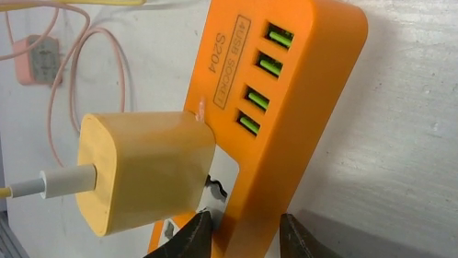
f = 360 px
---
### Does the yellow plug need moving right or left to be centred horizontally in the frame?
Right.

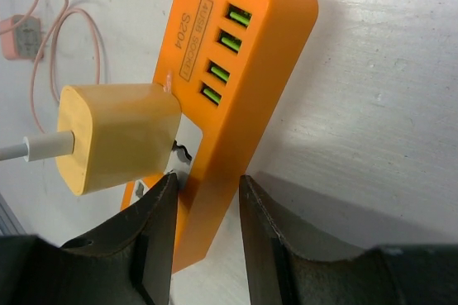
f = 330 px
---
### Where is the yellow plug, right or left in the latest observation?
Left.

